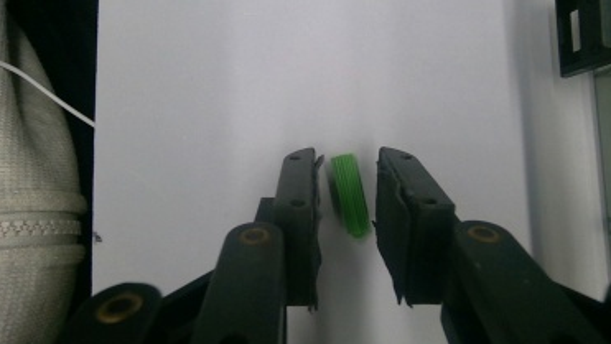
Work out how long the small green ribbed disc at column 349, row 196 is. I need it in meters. 0.025 meters.
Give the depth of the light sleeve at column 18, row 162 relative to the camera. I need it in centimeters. 13.9 centimeters.
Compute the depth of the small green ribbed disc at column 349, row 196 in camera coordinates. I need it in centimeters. 10.7 centimeters.
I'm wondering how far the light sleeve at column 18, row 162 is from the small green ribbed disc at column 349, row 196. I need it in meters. 0.131 meters.
